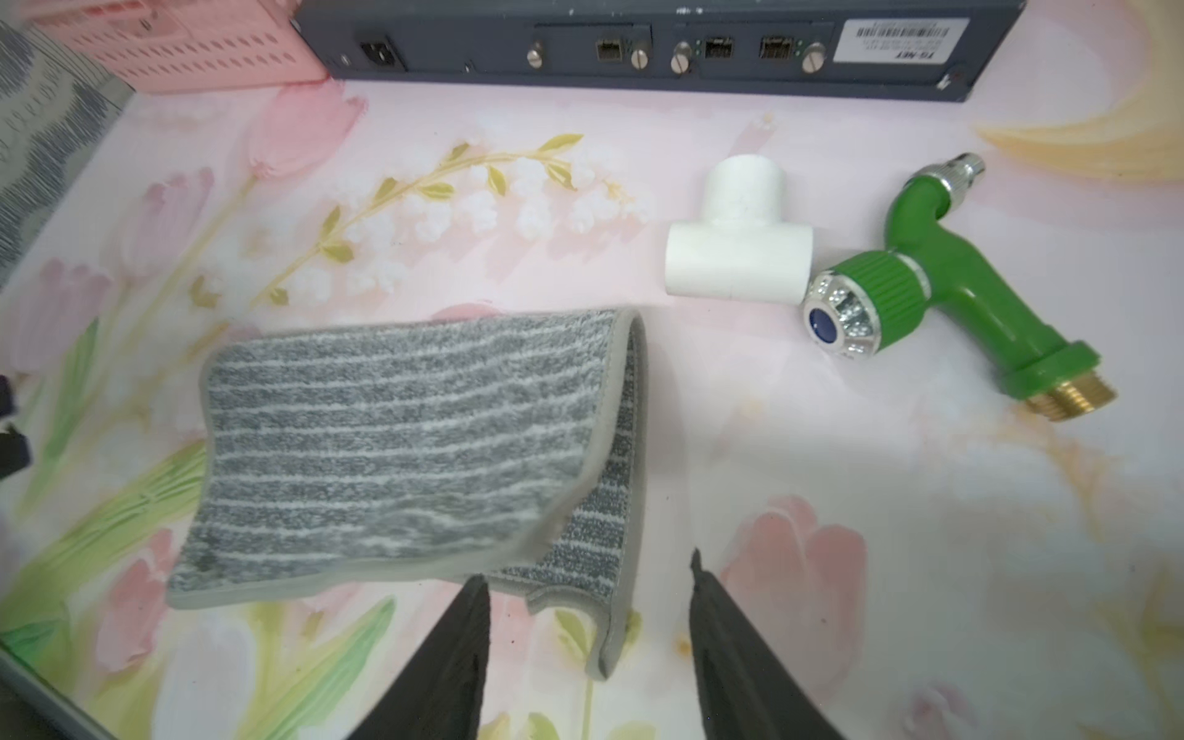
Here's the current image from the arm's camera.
1. With a barrier placed midway between the green plastic tap seen at (869, 299) and the dishcloth seen at (409, 451), which side of it in the image, left or right, would the arm reach to grab the dishcloth seen at (409, 451)?
Left
2. If a sheet slid horizontally across the camera's lens and covered the green plastic tap seen at (869, 299) before the dishcloth seen at (409, 451), which side did it come in from, right or left?
Right
3. Scanning the photo bottom row first and moving up, which gets encountered earlier, the dishcloth seen at (409, 451) or the green plastic tap seen at (869, 299)?
The dishcloth
